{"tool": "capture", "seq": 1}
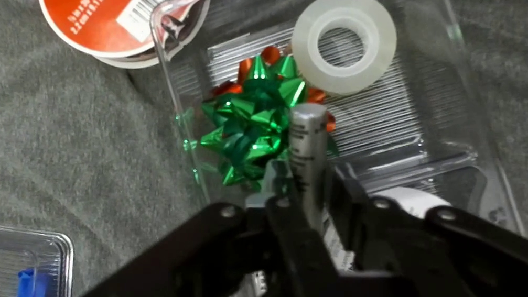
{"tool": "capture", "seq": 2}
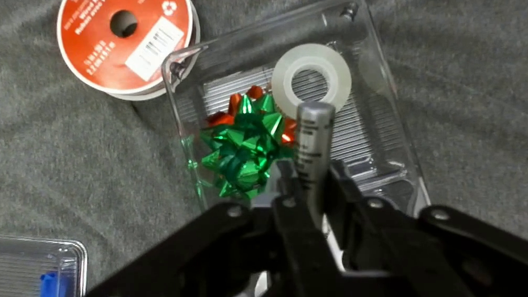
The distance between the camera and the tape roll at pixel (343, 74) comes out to twenty-seven centimetres.
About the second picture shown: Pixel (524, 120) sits twenty-eight centimetres from the camera.
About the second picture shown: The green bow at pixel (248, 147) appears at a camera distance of twenty-four centimetres.
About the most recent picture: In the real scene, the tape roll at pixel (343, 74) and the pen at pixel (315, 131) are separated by thirteen centimetres, point to point.
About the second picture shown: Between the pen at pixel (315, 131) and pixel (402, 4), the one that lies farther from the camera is pixel (402, 4).
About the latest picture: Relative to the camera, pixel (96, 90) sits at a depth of thirty centimetres.
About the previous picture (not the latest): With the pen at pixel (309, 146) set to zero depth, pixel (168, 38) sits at seven centimetres.
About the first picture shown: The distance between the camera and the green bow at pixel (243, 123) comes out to nineteen centimetres.
